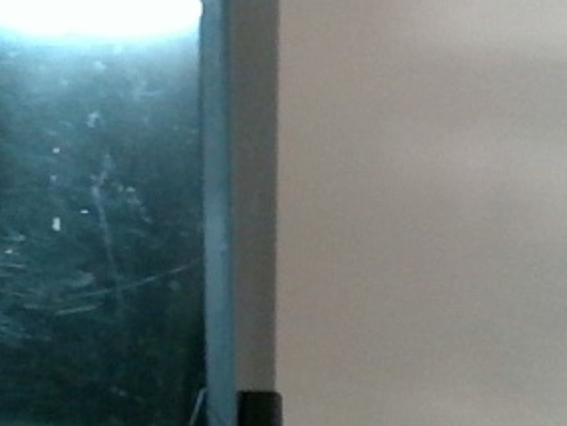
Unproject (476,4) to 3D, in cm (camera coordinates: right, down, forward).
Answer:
(8.0, -8.7, 31.4)

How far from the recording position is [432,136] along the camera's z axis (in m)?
0.33

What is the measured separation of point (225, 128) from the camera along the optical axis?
121 mm

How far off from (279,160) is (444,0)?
0.321 feet

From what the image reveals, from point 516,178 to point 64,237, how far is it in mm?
196

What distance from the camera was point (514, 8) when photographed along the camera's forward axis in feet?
1.03

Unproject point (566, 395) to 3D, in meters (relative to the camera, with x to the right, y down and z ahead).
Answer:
(0.129, 0.083, 0.355)

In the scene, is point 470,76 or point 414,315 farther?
point 414,315

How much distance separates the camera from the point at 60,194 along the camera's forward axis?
22.7 cm

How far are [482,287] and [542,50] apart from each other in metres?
0.11

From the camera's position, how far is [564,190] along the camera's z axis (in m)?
0.33

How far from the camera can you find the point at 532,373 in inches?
13.92

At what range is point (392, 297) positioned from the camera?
351 mm

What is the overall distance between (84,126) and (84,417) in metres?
0.09

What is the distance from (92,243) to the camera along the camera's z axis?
229 millimetres

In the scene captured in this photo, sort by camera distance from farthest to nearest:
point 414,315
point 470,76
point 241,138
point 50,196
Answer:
point 414,315
point 470,76
point 50,196
point 241,138

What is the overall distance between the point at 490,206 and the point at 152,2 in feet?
0.61

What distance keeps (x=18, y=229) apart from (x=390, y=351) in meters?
0.19

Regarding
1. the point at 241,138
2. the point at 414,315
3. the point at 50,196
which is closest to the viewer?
the point at 241,138

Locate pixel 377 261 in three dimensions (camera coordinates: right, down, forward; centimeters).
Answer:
(4.2, 2.1, 34.7)

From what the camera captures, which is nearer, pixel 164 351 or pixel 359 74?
pixel 164 351

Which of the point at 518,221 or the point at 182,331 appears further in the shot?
the point at 518,221

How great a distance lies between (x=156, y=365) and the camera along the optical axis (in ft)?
0.76
